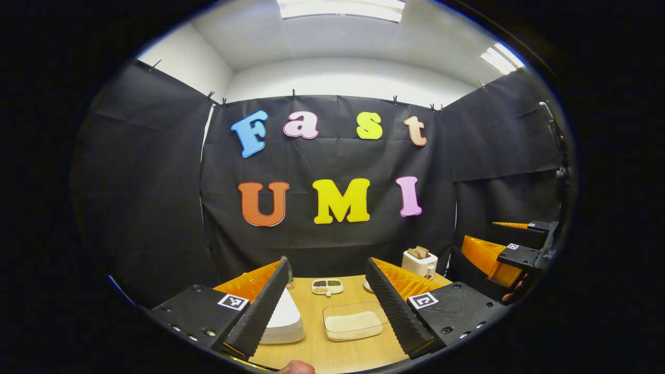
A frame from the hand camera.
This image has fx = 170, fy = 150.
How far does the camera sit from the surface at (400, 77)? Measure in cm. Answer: About 121.0 centimeters
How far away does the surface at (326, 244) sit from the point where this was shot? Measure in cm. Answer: About 91.2 centimeters
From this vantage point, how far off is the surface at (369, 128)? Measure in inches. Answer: About 39.3 inches
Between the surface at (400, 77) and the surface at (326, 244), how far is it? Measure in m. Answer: About 1.826 meters
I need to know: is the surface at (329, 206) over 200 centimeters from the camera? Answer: No
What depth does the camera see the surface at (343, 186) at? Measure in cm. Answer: About 96.5 centimeters
